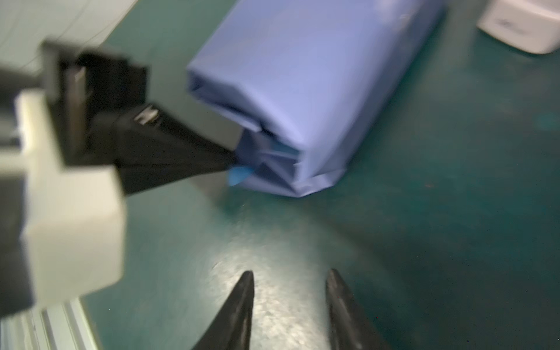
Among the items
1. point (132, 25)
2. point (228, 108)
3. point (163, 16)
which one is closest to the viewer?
point (228, 108)

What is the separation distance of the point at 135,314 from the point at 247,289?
185 millimetres

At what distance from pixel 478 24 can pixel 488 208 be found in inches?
5.86

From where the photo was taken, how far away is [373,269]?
13.4 cm

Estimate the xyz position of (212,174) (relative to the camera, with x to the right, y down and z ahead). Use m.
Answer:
(-0.082, 0.006, 0.213)

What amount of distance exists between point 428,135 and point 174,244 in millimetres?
247

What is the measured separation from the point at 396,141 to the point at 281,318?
0.153 m

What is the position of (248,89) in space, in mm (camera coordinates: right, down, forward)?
(-24, -44, 118)

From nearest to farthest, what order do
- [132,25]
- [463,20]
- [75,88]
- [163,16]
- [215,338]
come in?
[215,338] < [75,88] < [463,20] < [163,16] < [132,25]

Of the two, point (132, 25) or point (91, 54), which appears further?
point (132, 25)

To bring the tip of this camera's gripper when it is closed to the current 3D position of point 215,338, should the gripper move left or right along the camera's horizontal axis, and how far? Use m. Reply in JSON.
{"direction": "left", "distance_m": 0.020}

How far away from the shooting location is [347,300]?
2.97 inches

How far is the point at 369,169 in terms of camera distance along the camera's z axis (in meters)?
0.157

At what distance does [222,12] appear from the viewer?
32.0cm

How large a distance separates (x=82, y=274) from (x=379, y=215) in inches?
6.14

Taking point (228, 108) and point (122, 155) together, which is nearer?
point (122, 155)

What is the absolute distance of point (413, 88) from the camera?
167 millimetres

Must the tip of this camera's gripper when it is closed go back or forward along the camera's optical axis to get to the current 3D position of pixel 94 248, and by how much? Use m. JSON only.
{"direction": "back", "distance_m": 0.030}

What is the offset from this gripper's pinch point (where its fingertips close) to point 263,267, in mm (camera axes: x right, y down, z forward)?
(-19, 25, 66)

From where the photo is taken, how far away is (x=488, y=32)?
15.9 centimetres

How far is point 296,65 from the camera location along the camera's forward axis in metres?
0.118

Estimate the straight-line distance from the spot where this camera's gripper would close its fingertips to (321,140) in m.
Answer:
0.072

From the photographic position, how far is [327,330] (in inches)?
5.17

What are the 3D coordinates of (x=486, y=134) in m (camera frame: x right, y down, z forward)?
(0.139, -0.022, 0.138)

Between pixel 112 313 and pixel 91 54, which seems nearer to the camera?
pixel 91 54

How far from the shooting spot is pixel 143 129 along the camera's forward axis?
12.3cm

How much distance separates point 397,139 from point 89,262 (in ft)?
0.608
